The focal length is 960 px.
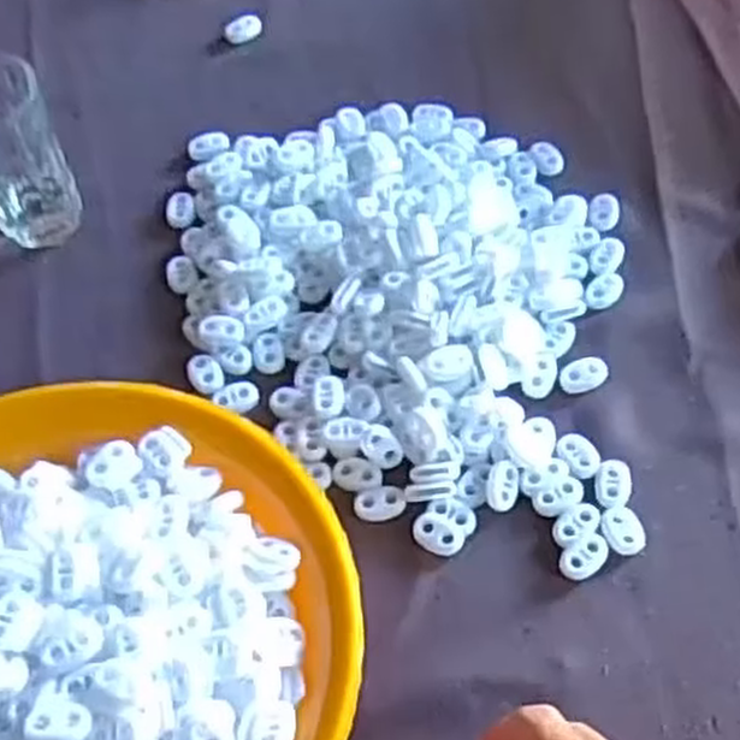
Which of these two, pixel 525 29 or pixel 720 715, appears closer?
pixel 720 715

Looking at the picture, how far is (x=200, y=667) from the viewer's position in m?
0.345

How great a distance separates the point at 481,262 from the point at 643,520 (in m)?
0.151

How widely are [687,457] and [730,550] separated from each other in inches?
1.88

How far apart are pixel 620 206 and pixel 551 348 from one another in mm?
101

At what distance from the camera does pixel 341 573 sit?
36.4 centimetres

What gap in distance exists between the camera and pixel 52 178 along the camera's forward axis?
531 millimetres

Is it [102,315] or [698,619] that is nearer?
[698,619]

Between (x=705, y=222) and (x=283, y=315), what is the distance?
0.726ft

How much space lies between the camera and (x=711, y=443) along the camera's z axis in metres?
0.420

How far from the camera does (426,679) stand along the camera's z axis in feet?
1.214

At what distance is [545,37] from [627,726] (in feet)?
1.371

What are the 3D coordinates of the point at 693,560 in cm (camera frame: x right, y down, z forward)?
(13.6, 7.9, 38.8)

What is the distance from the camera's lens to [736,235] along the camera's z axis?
490 millimetres

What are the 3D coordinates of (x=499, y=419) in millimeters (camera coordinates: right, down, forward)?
(59, 23, 431)

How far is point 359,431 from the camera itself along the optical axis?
0.435 meters

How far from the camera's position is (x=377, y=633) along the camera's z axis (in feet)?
1.264

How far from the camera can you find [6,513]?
386mm

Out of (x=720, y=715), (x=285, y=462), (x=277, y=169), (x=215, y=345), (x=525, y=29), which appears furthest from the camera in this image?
(x=525, y=29)

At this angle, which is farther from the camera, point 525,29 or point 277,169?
point 525,29

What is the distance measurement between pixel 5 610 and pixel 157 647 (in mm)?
57

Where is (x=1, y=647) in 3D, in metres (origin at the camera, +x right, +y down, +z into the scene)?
(-0.132, 0.100, 0.346)

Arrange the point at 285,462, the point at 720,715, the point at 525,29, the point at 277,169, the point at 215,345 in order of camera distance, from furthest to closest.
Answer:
the point at 525,29 → the point at 277,169 → the point at 215,345 → the point at 285,462 → the point at 720,715
